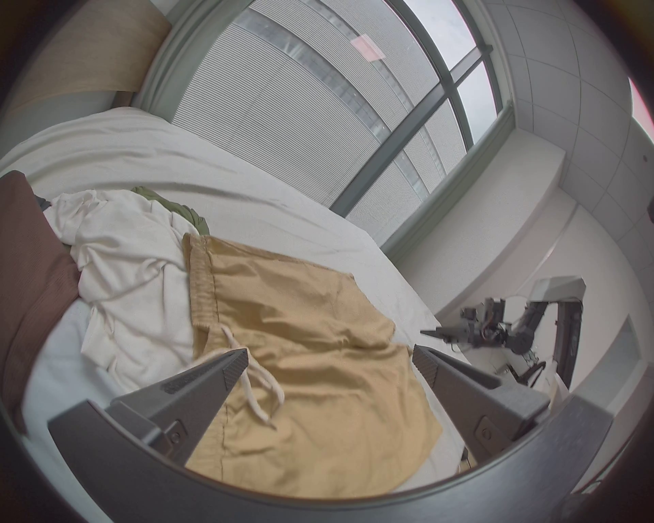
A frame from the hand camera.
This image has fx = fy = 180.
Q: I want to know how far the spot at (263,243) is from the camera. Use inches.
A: About 15 inches.
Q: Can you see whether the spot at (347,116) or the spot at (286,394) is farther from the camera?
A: The spot at (347,116).
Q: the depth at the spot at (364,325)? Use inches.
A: About 16 inches.
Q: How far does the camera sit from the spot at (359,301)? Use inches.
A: About 19 inches.
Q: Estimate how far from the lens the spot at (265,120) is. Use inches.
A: About 34 inches.
